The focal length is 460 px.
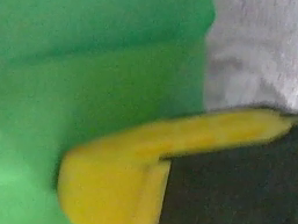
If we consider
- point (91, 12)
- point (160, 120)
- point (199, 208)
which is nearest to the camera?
point (199, 208)

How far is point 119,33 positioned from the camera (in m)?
0.14

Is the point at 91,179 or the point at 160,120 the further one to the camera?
the point at 160,120

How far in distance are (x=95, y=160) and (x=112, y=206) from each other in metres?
0.01

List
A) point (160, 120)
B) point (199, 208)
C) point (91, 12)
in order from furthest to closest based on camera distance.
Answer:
1. point (160, 120)
2. point (91, 12)
3. point (199, 208)

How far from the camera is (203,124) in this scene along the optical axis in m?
0.14

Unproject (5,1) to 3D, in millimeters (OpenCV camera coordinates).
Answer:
(-35, -26, 106)

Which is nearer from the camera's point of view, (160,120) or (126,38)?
(126,38)

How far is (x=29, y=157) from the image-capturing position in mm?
124

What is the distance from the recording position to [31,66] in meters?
0.12

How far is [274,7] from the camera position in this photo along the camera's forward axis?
0.19 meters

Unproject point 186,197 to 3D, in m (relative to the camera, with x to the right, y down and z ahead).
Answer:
(0.008, 0.019, 0.104)

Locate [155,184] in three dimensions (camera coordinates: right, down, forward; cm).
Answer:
(0.1, 1.6, 10.5)

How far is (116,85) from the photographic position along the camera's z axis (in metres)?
0.14

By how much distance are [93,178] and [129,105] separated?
0.03m

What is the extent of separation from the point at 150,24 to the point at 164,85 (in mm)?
23

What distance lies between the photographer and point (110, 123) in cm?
14.3

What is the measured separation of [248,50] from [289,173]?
94mm

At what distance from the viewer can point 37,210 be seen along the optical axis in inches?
5.18

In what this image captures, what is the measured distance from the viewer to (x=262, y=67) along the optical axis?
7.83 inches
